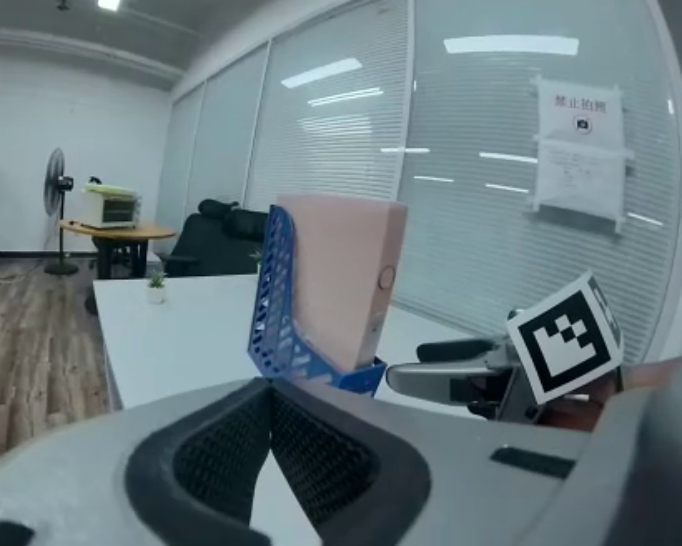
Input: What distance separates pixel x=247, y=255 from the camera? Give it in mm. Tell me briefly.
Output: Seen from the camera, pixel x=247, y=255 lies at a depth of 1319 millimetres.
Input: Check if pixel x=232, y=130 is closer to camera than pixel x=85, y=215. (Y/N)
Output: N
Input: what depth is the folder at
Give it in mm. Tell me briefly. Answer unknown if you can't see it.
Output: The camera sees the folder at a depth of 318 millimetres.
